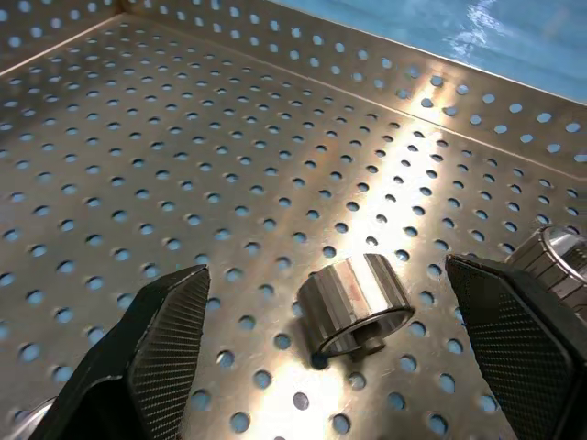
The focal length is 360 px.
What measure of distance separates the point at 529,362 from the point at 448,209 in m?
0.142

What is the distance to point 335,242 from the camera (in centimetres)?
18.1

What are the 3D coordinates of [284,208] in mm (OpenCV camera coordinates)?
(-5, -7, 191)

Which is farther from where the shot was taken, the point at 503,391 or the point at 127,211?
the point at 127,211

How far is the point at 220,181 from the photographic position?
198mm

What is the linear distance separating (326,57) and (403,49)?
0.169 feet

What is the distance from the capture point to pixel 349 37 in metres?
0.229

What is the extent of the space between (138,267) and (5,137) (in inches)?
4.75

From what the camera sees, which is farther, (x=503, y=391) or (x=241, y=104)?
(x=241, y=104)

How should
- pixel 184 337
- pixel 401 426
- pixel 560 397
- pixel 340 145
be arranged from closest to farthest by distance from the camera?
1. pixel 560 397
2. pixel 184 337
3. pixel 401 426
4. pixel 340 145

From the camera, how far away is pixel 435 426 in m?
0.135

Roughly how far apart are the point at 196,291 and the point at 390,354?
0.093m

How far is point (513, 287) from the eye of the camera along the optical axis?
0.249 feet

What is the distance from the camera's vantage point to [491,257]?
0.183 m

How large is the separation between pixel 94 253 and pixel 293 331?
0.098m

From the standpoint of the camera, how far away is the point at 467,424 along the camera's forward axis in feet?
0.448

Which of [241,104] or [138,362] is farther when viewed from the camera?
[241,104]

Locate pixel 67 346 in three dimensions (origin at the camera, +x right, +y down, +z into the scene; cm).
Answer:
(-8.9, 4.9, 14.1)

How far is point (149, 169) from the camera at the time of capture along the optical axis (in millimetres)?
198

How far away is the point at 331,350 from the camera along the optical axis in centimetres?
14.1

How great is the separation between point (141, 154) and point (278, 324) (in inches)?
4.92

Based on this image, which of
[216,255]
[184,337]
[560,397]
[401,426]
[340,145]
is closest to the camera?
[560,397]

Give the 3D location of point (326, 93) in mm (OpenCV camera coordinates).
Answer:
(22, -90, 251)
